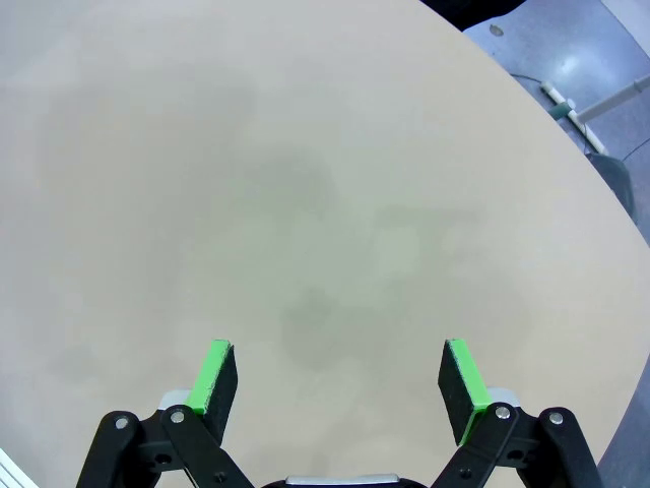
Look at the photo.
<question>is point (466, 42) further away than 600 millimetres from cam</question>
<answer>no</answer>
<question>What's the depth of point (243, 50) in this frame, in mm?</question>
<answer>about 275 millimetres</answer>
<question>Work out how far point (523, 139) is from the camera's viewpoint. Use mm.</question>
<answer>about 315 millimetres</answer>
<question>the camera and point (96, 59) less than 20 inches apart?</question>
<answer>yes</answer>
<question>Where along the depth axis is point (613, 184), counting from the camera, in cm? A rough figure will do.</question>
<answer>about 93 centimetres</answer>
